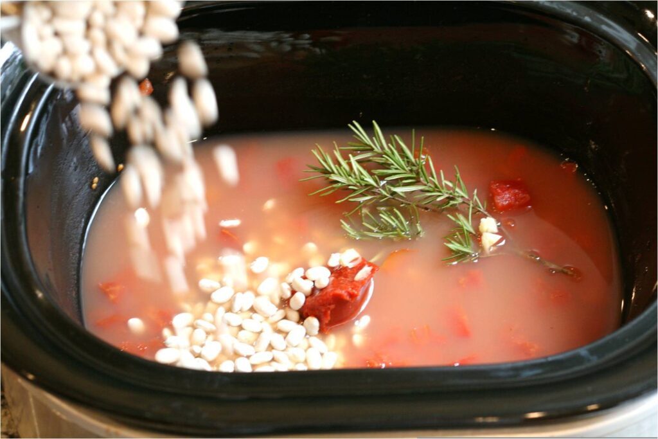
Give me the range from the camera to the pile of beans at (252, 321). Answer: Approximately 18.9 inches.
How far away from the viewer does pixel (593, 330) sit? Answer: Approximately 19.0 inches.
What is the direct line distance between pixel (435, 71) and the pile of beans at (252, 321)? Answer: Approximately 6.1 inches.
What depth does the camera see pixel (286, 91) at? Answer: Approximately 21.3 inches.
